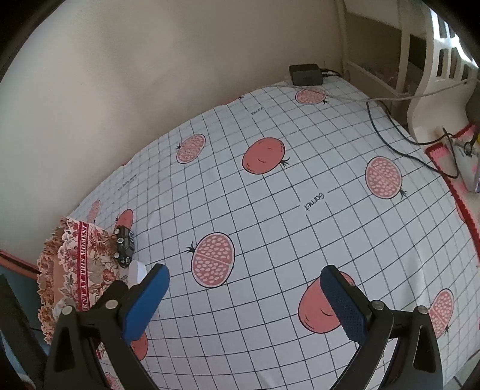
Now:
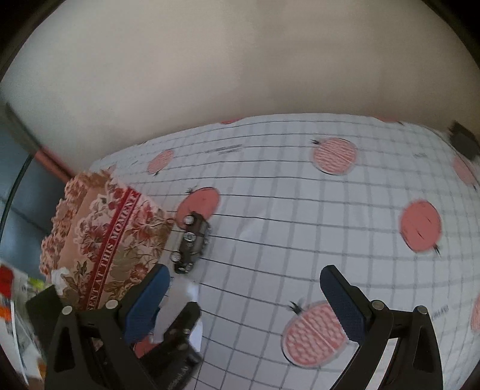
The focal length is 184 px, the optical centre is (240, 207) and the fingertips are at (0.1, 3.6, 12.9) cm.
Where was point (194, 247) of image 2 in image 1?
[124, 245]
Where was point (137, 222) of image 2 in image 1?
[93, 240]
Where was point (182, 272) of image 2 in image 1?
[125, 264]
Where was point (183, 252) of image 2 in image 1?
[120, 251]
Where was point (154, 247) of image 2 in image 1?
[110, 256]
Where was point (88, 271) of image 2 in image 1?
[75, 281]
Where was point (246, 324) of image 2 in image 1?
[170, 276]
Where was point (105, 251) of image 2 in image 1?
[81, 264]
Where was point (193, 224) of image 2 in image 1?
[119, 232]
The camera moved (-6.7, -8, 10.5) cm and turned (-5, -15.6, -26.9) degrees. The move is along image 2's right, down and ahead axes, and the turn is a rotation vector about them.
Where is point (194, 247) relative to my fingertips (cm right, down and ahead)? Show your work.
Same point in image 1: (124, 245)
Lens distortion: too large to triangulate
Depth by eye ≈ 19.3 cm
Right of the camera ≈ -5.0 cm
Down from the camera ≈ 4.3 cm
Offset = (right, down, depth) - fingertips = (-5.0, 4.3, 19.3) - (0.1, 3.6, 12.9) = (-5.1, 0.7, 6.4) cm
If I closed now, would that point be between the fingertips? no
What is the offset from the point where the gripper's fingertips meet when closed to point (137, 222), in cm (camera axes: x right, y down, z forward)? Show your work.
Same point in image 1: (93, 240)
Lens distortion: too large to triangulate
Depth by eye ≈ 18.6 cm
Right of the camera ≈ -11.8 cm
Down from the camera ≈ 1.7 cm
Offset = (right, down, depth) - fingertips = (-11.8, 1.7, 18.6) - (0.1, 3.6, 12.9) = (-11.9, -1.9, 5.7) cm
If I closed now, would that point be between the fingertips? no
